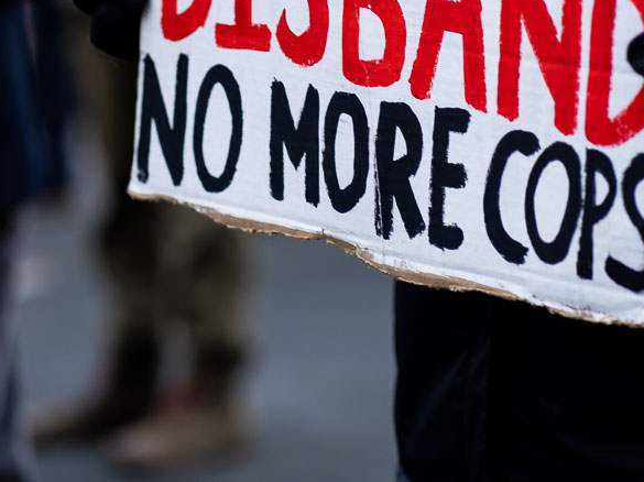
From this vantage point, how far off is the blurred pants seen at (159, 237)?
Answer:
3.5 m
